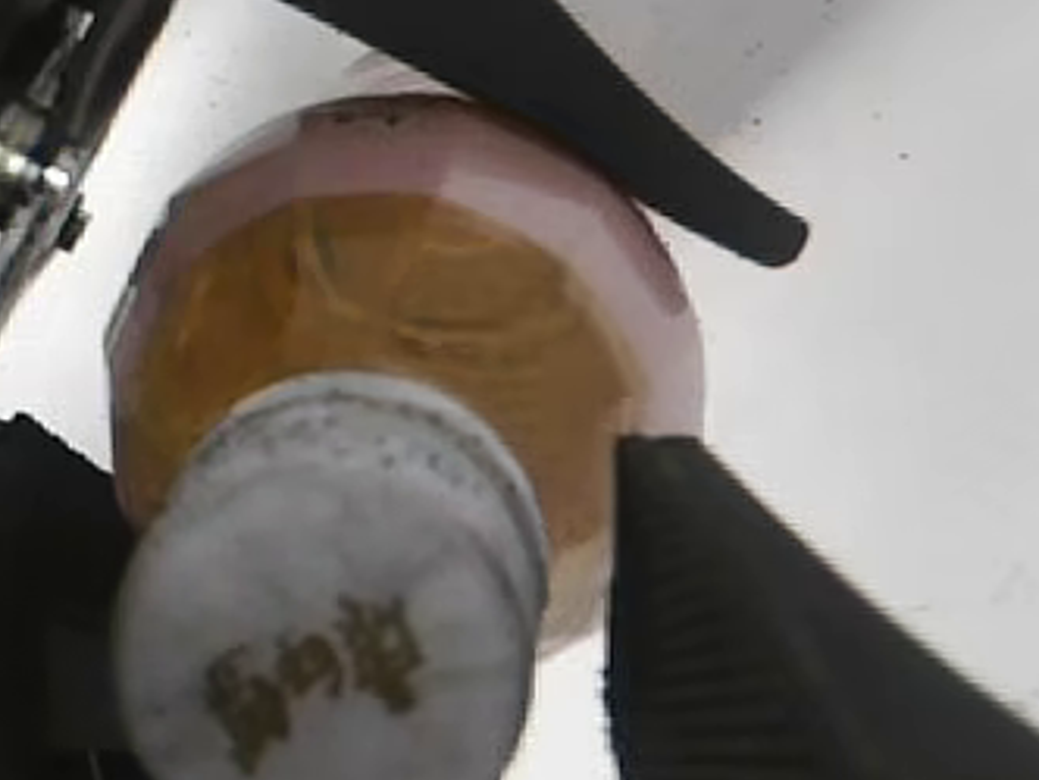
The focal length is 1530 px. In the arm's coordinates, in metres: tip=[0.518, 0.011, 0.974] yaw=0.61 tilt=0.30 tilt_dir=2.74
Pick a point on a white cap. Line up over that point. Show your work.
White cap: pixel (327, 640)
Going straight down, the gripper lands at: (334, 562)
Error right in the image: about 0.004 m
Error up in the image: about 0.004 m
Image right, in the arm's axes = (cos(yaw), sin(yaw)) = (cos(0.61), sin(0.61)) = (0.820, 0.573)
Image up, in the arm's axes = (-sin(yaw), cos(yaw)) = (-0.573, 0.820)
Move = error right * image right + error up * image up = 0.004 * (0.820, 0.573) + 0.004 * (-0.573, 0.820) = (0.001, 0.006) m
Target = tip + move = (0.518, 0.011) + (0.001, 0.006) = (0.519, 0.017) m
Length of the move = sqrt(0.001^2 + 0.006^2) = 0.006 m
Lined up before the move (within 0.02 m)? 0.006 < 0.02, so yes
